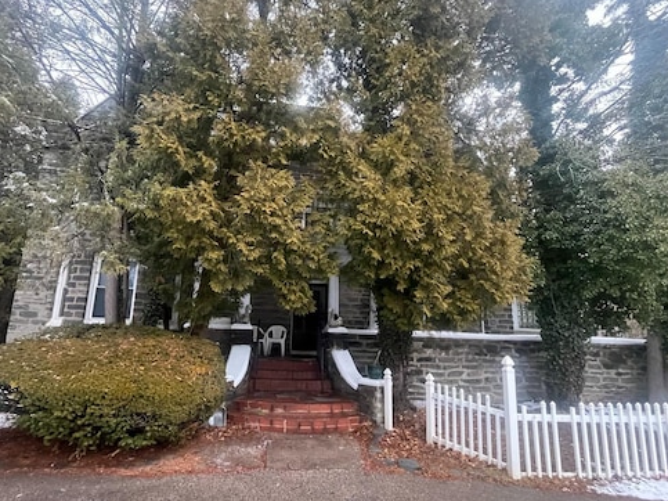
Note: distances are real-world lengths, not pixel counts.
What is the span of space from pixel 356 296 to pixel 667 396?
6894mm

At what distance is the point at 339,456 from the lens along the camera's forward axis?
5383mm

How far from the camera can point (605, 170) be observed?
7576 millimetres

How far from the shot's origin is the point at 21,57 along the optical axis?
6271 millimetres

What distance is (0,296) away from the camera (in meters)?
14.6

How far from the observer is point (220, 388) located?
5639 millimetres

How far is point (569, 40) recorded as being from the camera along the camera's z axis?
8.62m

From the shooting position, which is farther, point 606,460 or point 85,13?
point 85,13

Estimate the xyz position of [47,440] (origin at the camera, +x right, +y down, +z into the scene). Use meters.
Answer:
(-3.35, 2.22, 4.62)

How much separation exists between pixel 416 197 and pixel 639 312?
5.14 metres

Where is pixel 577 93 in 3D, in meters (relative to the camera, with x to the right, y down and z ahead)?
(4.95, -3.21, 9.02)

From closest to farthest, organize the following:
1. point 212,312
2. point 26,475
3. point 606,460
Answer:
1. point 26,475
2. point 606,460
3. point 212,312

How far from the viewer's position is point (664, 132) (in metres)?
8.38

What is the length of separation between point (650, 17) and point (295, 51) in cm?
776

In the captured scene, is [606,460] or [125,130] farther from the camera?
[125,130]

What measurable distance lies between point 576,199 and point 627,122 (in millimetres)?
2388

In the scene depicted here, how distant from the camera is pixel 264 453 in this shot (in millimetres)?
5315

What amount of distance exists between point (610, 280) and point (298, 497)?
259 inches

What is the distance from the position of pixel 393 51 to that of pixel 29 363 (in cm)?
645

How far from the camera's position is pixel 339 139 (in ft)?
20.2

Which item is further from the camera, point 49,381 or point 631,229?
point 631,229

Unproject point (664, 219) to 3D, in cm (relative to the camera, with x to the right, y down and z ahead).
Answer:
(510, -47, 687)

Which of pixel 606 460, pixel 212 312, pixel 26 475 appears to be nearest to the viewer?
pixel 26 475
